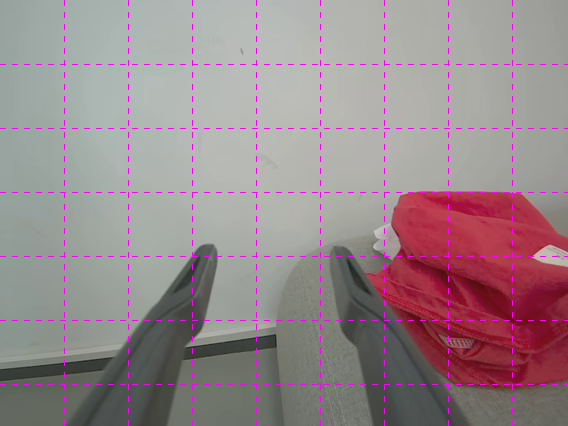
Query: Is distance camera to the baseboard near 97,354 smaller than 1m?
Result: yes
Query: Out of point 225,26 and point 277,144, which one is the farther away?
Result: point 277,144
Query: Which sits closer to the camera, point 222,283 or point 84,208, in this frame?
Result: point 84,208
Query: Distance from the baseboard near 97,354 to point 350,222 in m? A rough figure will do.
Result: 0.61
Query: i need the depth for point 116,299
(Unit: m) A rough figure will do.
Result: 0.55
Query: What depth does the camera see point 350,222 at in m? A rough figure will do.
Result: 0.55
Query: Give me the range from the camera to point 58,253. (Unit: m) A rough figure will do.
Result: 0.50
